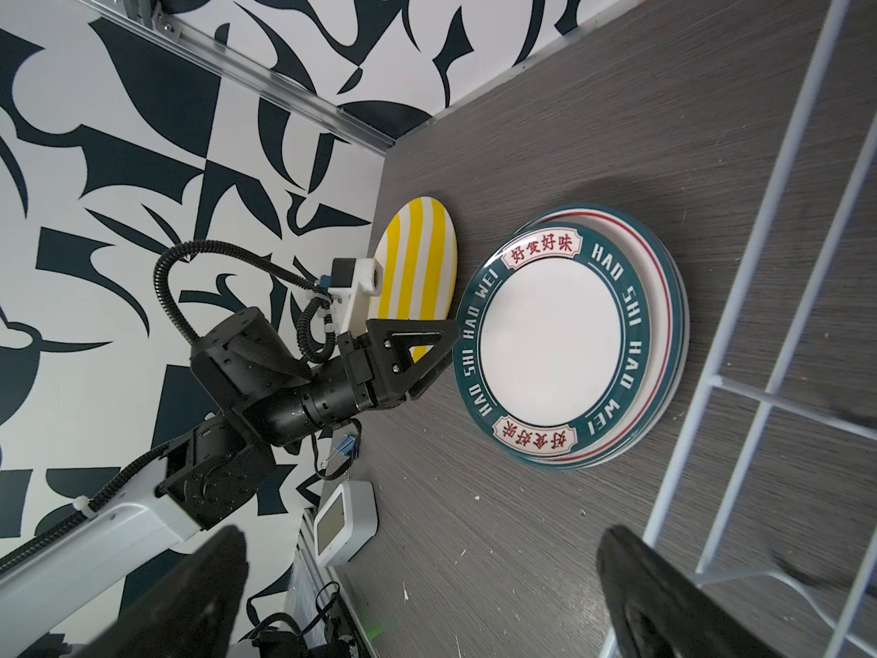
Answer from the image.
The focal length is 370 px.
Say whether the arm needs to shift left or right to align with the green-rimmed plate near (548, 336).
right
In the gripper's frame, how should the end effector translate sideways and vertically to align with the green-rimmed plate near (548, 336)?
right 3.7 in, down 2.1 in
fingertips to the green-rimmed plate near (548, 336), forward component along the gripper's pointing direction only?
8.5 in
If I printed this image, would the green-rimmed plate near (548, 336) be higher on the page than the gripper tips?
yes
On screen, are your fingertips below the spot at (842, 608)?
no
